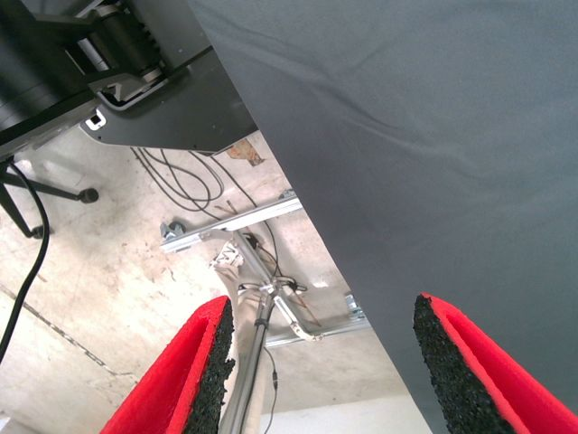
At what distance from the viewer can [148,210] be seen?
1522 mm

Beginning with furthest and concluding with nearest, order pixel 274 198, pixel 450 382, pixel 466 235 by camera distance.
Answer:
pixel 274 198
pixel 466 235
pixel 450 382

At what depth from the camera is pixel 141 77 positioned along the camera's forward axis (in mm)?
762

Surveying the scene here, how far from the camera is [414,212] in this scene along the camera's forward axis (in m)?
0.286

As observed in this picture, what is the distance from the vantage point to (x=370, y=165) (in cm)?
26.9

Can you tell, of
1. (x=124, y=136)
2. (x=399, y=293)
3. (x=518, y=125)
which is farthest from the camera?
(x=124, y=136)

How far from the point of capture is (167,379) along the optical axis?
0.218 feet

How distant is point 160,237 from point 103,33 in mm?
1035

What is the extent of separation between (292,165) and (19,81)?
0.369 meters

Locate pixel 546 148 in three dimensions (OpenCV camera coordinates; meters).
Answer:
(0.179, -0.052, 0.241)

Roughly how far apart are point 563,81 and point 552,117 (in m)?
0.022

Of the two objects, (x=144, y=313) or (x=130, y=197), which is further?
(x=144, y=313)

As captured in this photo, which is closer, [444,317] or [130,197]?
[444,317]

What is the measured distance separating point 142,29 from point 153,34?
2.6 centimetres

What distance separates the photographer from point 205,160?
4.389 feet

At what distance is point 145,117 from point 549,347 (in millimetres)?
921

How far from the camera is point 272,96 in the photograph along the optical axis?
249 millimetres

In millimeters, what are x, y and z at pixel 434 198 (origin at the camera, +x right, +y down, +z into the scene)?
(114, -19, 276)

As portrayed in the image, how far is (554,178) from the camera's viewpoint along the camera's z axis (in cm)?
25.2

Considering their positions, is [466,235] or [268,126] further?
[466,235]

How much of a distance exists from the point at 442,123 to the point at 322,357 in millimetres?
1958

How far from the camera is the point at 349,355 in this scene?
195.9 centimetres

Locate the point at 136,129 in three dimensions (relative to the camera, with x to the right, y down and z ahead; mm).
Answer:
(-403, -243, 905)
